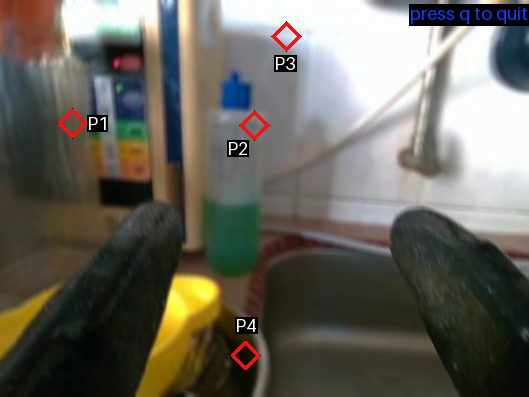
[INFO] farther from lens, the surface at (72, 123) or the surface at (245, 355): The surface at (72, 123).
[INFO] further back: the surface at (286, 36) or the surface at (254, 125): The surface at (286, 36).
